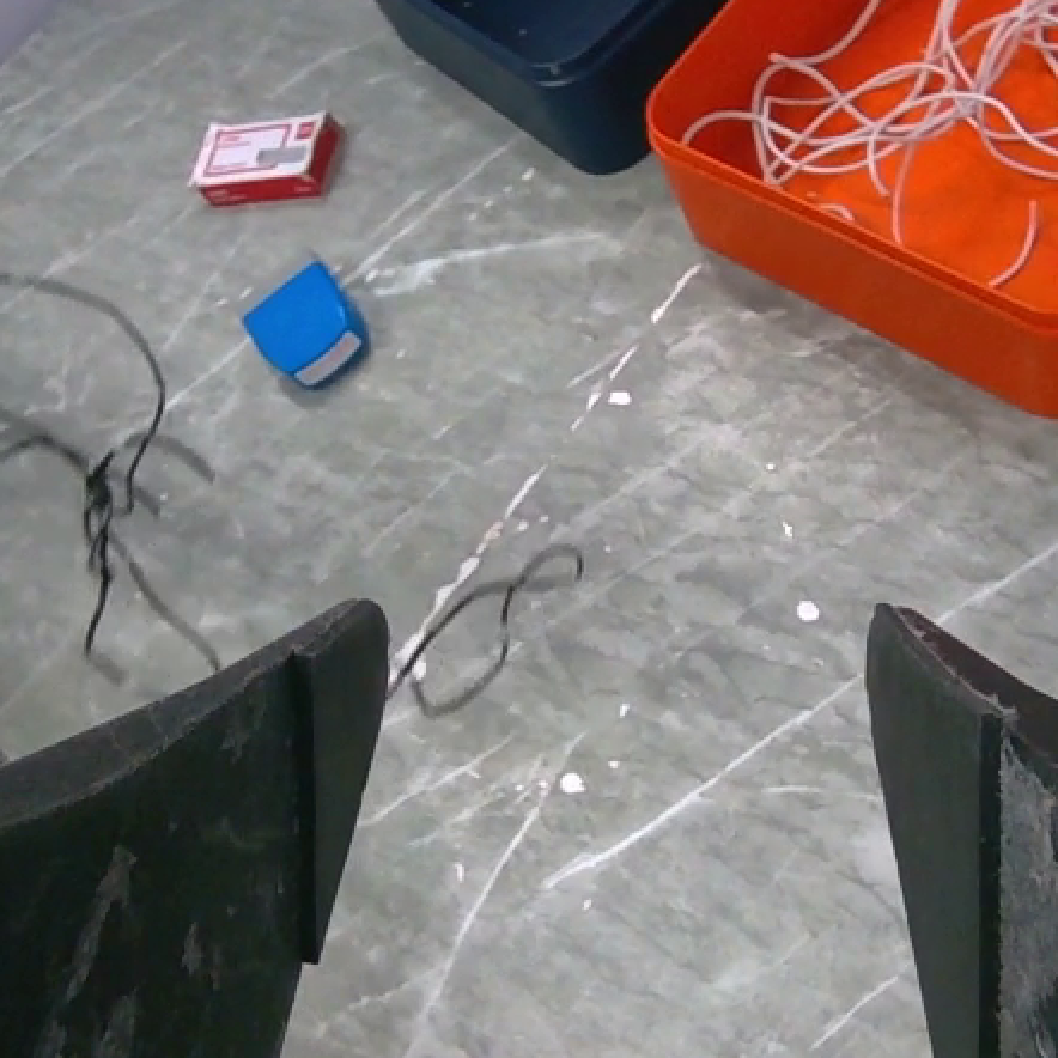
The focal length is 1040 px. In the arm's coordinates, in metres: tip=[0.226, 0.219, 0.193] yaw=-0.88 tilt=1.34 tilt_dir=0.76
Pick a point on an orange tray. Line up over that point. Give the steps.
Orange tray: pixel (1037, 338)
Going straight down, the gripper lands at: (831, 826)
Gap right in the picture ≈ 0.076 m
Gap up in the picture ≈ 0.125 m
Picture right, in the arm's axes = (cos(yaw), sin(yaw)) = (cos(-0.88), sin(-0.88)) = (0.637, -0.771)
Picture up, in the arm's axes = (-sin(yaw), cos(yaw)) = (0.771, 0.637)
Move = gap right * picture right + gap up * picture up = 0.076 * (0.637, -0.771) + 0.125 * (0.771, 0.637) = (0.145, 0.021) m
Target = tip + move = (0.226, 0.219) + (0.145, 0.021) = (0.371, 0.240) m
Length of the move = sqrt(0.145^2 + 0.021^2) = 0.147 m
Lined up before moving (within 0.02 m)? 0.147 >= 0.02, so no
